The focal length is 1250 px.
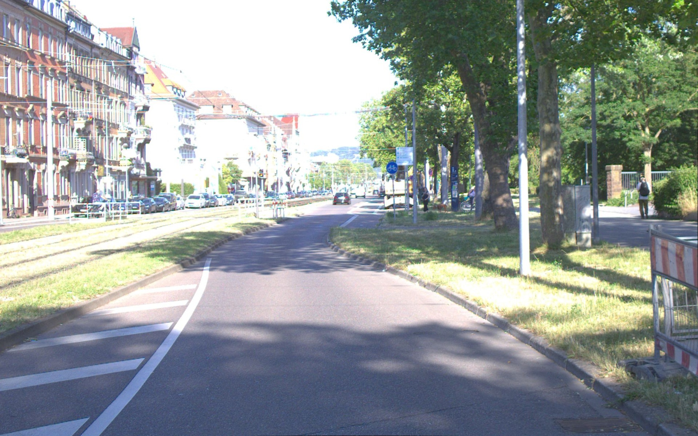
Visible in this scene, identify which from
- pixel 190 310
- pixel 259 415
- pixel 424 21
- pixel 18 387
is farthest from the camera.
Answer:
pixel 424 21

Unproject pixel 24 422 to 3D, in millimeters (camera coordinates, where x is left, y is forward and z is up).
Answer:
(2252, 8705, -1452)

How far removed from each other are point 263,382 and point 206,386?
520mm

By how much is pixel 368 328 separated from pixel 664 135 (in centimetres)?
6246

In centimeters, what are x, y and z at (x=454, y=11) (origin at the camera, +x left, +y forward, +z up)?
(-302, 3470, 561)

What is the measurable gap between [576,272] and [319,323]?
687 centimetres

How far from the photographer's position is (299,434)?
26.9 ft

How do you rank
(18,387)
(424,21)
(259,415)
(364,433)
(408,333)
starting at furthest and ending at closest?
(424,21), (408,333), (18,387), (259,415), (364,433)

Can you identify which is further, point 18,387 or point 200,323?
point 200,323

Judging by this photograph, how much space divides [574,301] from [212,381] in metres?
6.52

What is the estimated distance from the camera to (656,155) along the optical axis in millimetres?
69028

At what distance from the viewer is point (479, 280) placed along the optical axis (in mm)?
21461

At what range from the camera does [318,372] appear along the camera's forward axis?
11207mm

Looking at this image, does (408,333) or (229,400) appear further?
(408,333)

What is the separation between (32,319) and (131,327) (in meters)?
1.20

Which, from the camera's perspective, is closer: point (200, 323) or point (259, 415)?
point (259, 415)

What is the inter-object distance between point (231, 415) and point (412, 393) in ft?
5.51

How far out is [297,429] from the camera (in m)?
8.44

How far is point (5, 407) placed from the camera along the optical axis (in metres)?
9.50

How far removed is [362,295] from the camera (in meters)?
21.0

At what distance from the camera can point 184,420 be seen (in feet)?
28.9

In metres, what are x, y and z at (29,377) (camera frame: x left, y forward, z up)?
(2.81, 11.03, -1.44)

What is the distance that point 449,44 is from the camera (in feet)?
116
